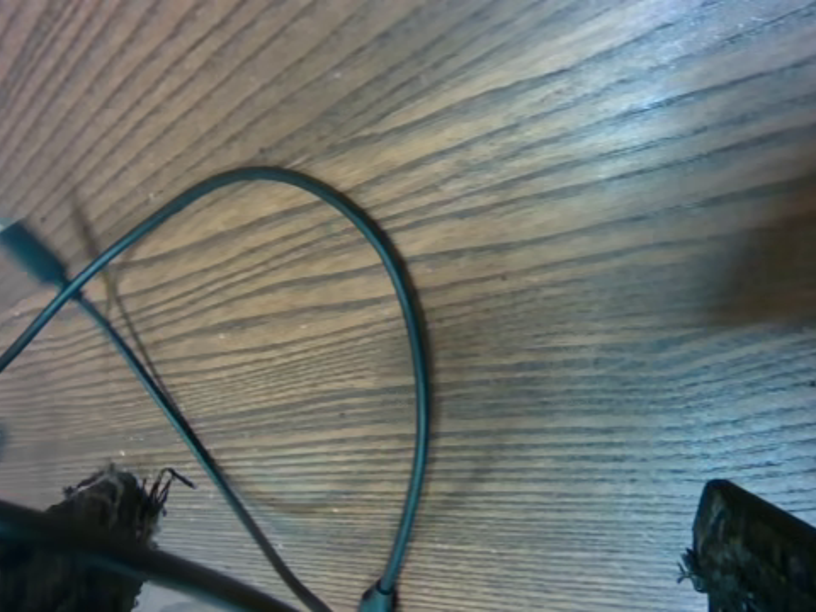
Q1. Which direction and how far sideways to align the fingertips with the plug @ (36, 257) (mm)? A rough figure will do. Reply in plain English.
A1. The left/right gap between the gripper fingers and the plug @ (36, 257) measures 178mm left.

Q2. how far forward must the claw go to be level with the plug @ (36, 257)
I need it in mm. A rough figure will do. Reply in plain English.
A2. The remaining forward travel before the fingers are even with the plug @ (36, 257) is 159mm.

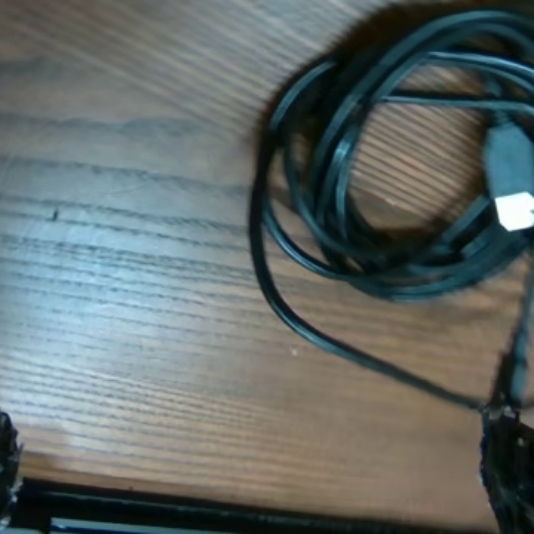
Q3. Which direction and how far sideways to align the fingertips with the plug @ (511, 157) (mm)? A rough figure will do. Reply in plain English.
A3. The left/right gap between the gripper fingers and the plug @ (511, 157) measures 91mm right.

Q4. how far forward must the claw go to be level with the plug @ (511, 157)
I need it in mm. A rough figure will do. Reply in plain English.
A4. The remaining forward travel before the fingers are even with the plug @ (511, 157) is 97mm.

